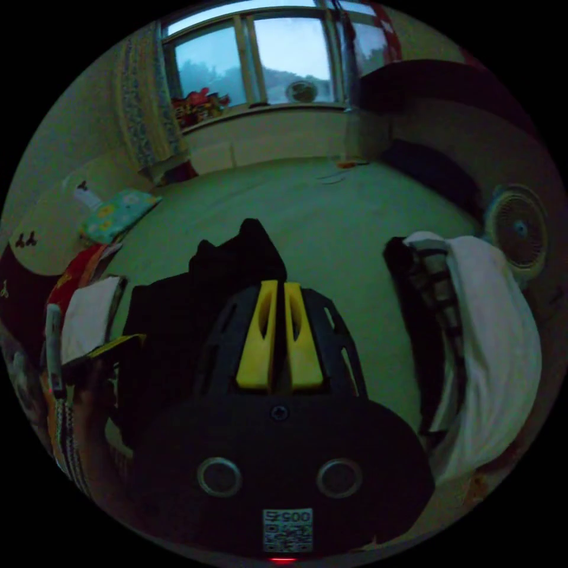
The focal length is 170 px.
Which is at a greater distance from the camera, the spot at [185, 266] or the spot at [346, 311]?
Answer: The spot at [185, 266].
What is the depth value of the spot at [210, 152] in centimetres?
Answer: 228 cm.
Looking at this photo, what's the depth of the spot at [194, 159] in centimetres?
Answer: 232 cm.
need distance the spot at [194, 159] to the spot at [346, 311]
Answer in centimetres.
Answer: 368 cm.
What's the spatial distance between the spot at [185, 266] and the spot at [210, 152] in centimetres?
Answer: 300 cm.
